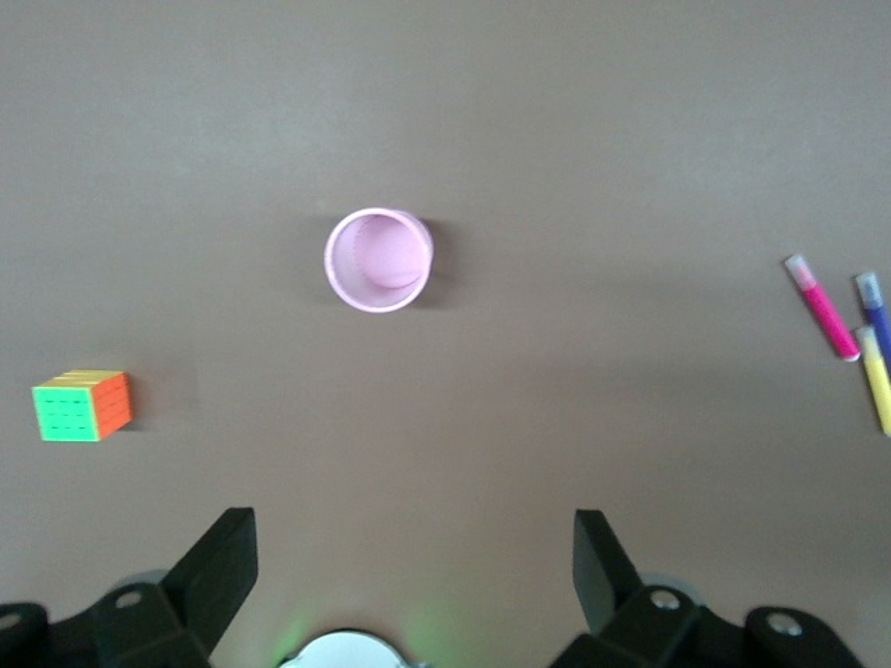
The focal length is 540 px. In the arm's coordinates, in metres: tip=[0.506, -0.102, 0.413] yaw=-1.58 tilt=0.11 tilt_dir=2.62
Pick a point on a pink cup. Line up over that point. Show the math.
Pink cup: at (380, 262)
Where the gripper would land: (460, 327)
Offset right in the picture ≈ -0.081 m
Offset up in the picture ≈ 0.069 m
Picture right, in the arm's axes = (cos(yaw), sin(yaw)) = (cos(-1.58), sin(-1.58)) = (-0.009, -1.000)
Picture up, in the arm's axes = (-sin(yaw), cos(yaw)) = (1.000, -0.009)
Move = offset right × picture right + offset up × picture up = -0.081 × (-0.009, -1.000) + 0.069 × (1.000, -0.009) = (0.070, 0.080) m
Target = tip + move = (0.506, -0.102) + (0.070, 0.080) = (0.576, -0.022) m
Length of the move = √(0.070² + 0.080²) = 0.106 m
Lined up to begin with (within 0.02 m)? 0.106 ≥ 0.02, so no
